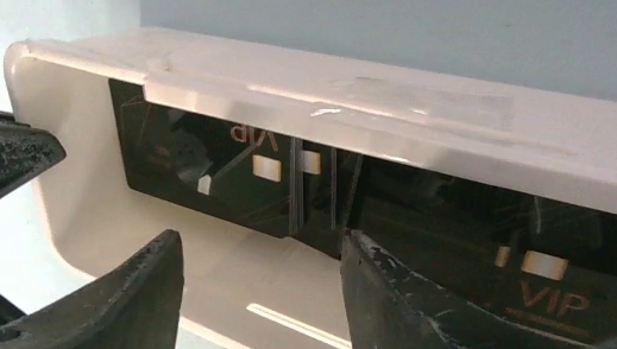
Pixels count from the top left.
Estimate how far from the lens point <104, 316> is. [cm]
Roughly 8.1 centimetres
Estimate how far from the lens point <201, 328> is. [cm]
Roughly 18.2 centimetres
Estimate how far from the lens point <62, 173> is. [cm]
Roughly 19.7 centimetres
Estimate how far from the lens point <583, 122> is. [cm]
Roughly 13.3 centimetres
